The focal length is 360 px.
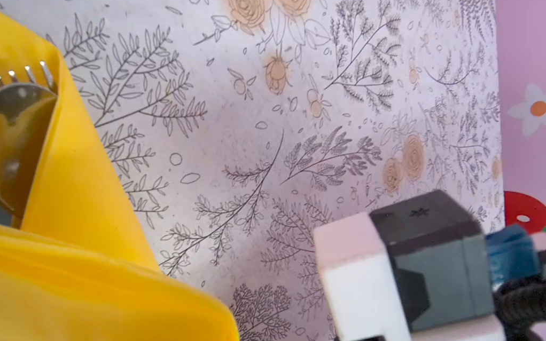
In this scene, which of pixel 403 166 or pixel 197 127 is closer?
pixel 197 127

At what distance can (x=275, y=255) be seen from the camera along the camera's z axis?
212 millimetres

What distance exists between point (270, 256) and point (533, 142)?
1.626 feet

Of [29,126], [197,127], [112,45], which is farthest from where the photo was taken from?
[197,127]

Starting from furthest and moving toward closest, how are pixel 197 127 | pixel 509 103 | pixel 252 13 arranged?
1. pixel 509 103
2. pixel 252 13
3. pixel 197 127

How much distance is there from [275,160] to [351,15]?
4.95 inches

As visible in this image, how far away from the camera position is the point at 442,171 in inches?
14.99

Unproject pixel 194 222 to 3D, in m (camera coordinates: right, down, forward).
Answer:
(-0.040, 0.025, 0.174)

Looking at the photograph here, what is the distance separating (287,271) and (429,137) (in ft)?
0.713

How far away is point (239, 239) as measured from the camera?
0.193 m

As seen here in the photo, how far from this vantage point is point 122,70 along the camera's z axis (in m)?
0.155

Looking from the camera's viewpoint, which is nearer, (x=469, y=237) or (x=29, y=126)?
(x=469, y=237)

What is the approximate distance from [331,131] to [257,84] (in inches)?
2.74

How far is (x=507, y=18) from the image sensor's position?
0.537 m

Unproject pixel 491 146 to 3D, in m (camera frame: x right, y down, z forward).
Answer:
(0.268, -0.022, 0.483)

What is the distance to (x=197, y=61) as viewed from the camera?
183 mm

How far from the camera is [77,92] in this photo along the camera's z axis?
0.139m

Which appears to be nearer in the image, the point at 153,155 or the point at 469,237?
the point at 469,237

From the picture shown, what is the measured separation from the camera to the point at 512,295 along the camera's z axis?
0.114 m

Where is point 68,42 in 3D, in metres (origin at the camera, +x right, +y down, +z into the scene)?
(-0.081, -0.046, 0.141)

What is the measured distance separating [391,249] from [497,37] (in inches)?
21.57

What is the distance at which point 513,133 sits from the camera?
0.555 metres

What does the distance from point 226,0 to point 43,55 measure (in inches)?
3.88
